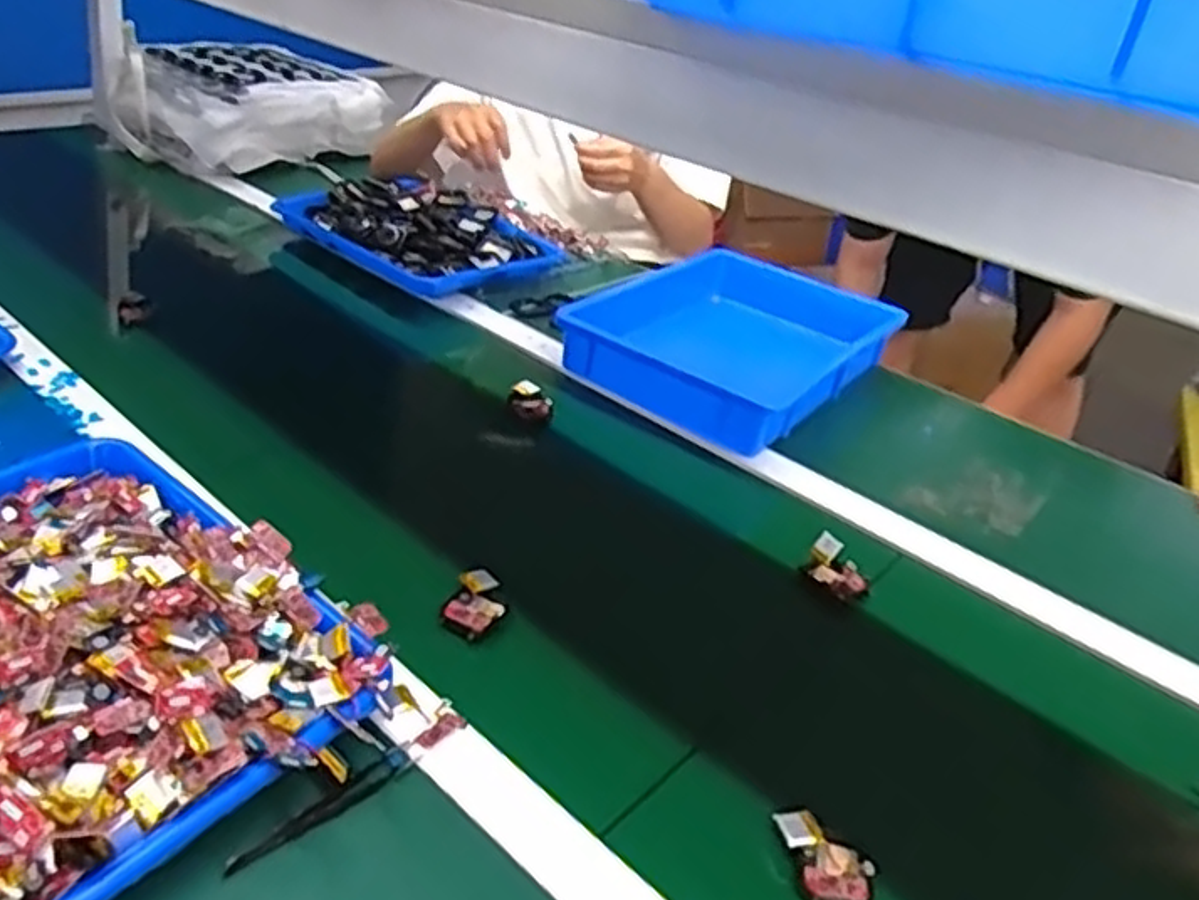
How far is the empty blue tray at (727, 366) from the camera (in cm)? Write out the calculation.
Edges: (555, 319), (900, 324)
Physical size ≈ 37.5 cm
Apparent size = √((900 - 555)² + (324 - 319)²) = 345 px
Focal length ≈ 970 px
Depth = focal length · physical size / apparent size = 970 · 37.5 / 345 = 105.4 cm
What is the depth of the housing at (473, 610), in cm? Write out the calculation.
Edges: (491, 572), (454, 634)
Physical size ≈ 4.9 cm
Apparent size = √((491 - 454)² + (634 - 572)²) = 72 px
Depth = focal length · physical size / apparent size = 970 · 4.9 / 72 = 66.0 cm
